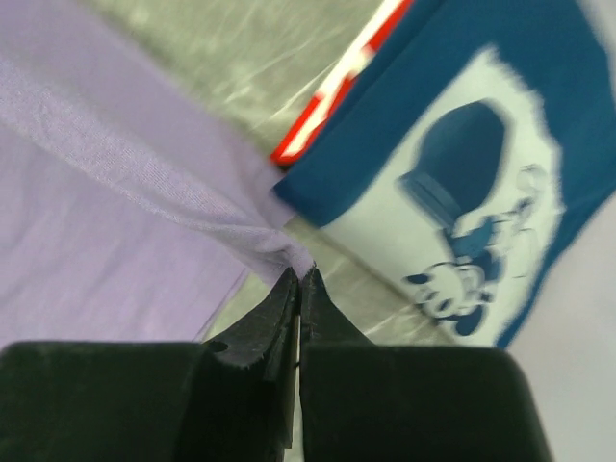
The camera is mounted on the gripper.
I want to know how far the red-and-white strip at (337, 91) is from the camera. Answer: Around 0.215 meters.
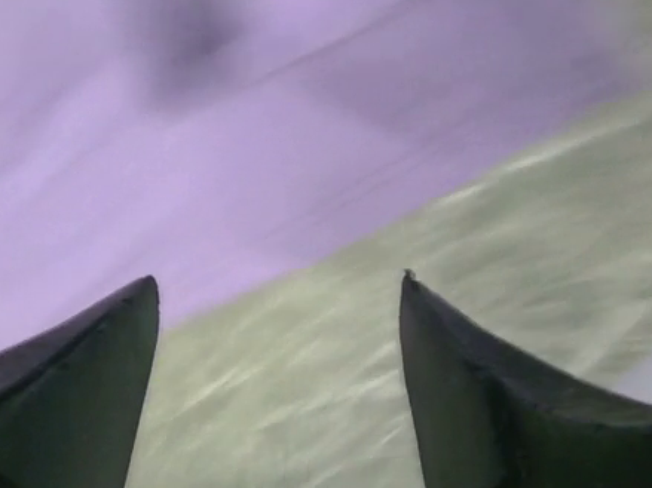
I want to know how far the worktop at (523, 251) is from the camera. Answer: Around 0.291 meters.
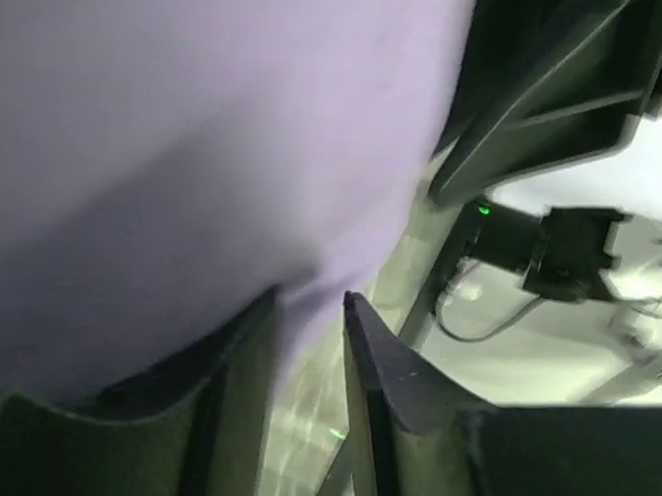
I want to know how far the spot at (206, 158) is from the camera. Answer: Around 0.109 meters.
